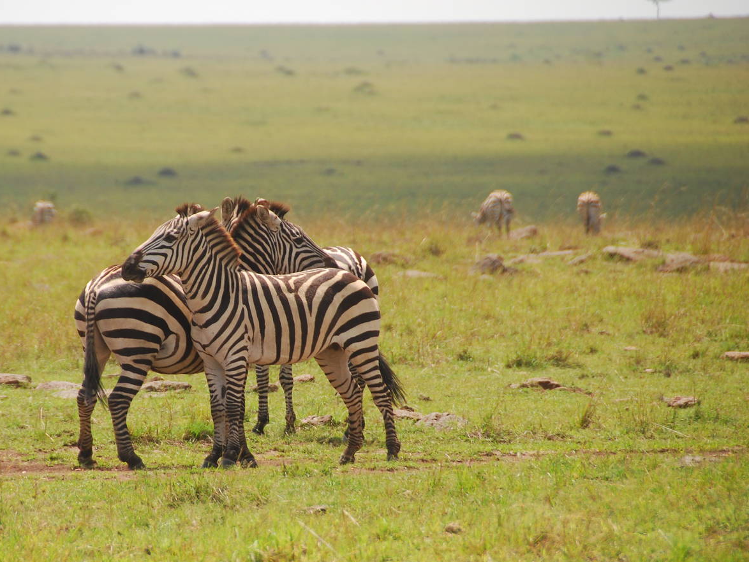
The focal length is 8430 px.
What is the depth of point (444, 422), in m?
62.38
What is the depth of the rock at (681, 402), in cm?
6760.5
